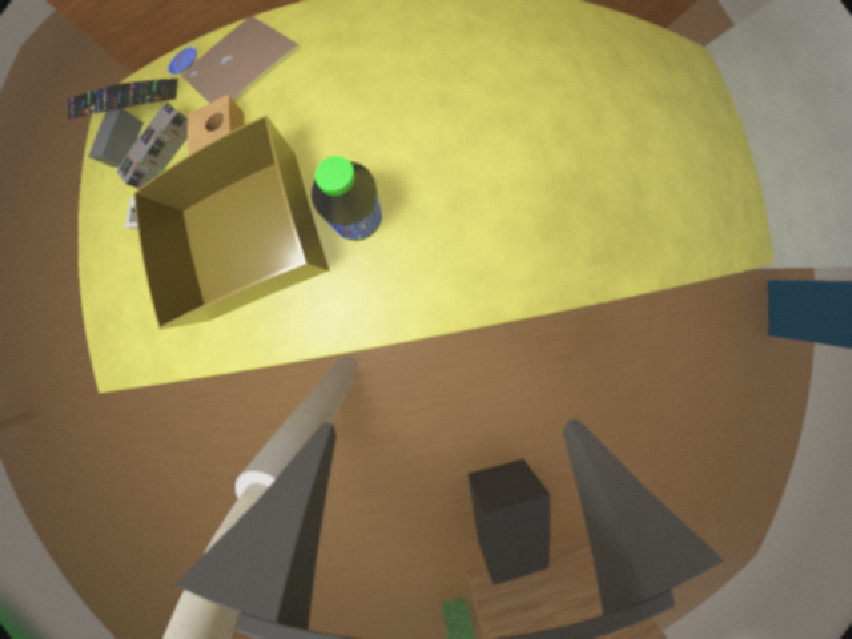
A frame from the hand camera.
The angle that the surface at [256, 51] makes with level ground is 0 degrees.
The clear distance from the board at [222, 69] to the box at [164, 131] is 38mm.
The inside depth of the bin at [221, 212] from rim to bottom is 107mm.
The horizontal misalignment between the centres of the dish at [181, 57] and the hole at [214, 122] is 242mm.
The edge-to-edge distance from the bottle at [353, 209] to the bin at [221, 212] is 22mm.
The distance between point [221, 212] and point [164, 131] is 161mm.
